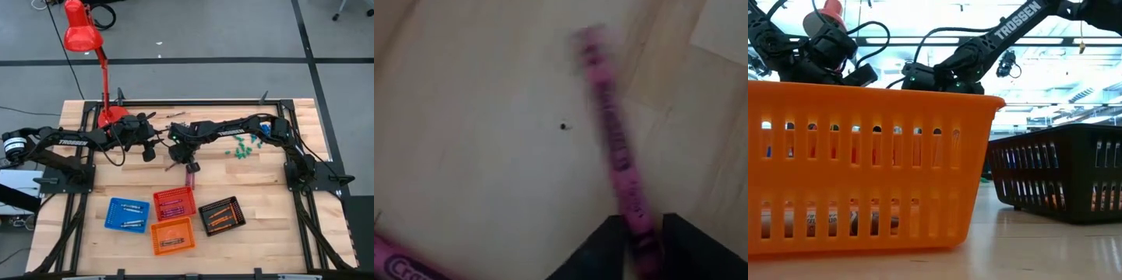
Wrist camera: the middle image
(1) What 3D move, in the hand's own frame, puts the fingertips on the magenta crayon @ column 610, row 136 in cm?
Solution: Left 1 centimetre, up 3 centimetres, forward 1 centimetre.
